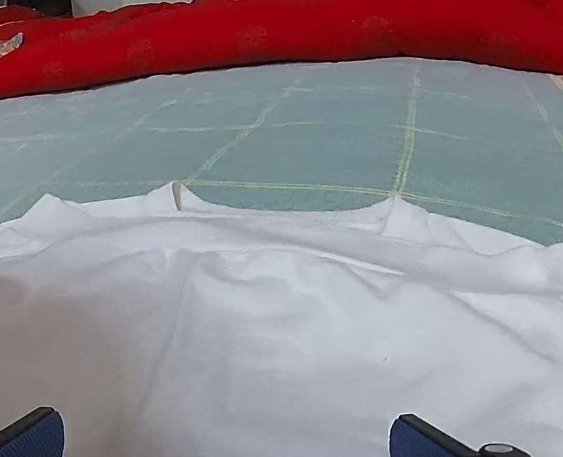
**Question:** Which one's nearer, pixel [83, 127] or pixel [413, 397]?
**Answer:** Pixel [413, 397].

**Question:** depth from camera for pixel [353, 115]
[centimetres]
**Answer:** 52.2 cm.

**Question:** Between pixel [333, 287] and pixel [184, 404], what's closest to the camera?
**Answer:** Pixel [184, 404].

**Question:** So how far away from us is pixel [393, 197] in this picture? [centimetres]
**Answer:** 35.2 cm.

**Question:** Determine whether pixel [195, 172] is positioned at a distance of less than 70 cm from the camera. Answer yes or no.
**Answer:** Yes.

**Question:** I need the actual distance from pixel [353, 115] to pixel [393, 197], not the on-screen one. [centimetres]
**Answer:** 19.5 cm.

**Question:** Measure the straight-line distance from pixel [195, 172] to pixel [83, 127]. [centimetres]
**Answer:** 26.7 cm.

